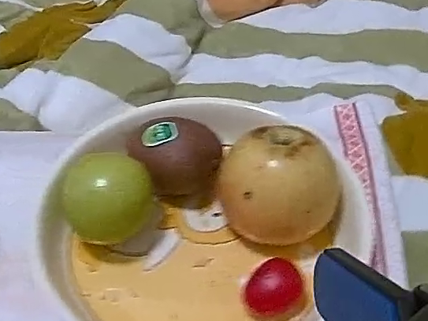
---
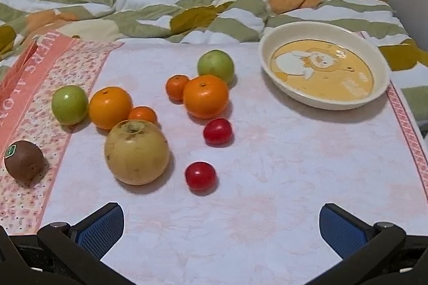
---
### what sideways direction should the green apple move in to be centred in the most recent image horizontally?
right

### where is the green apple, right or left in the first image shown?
left

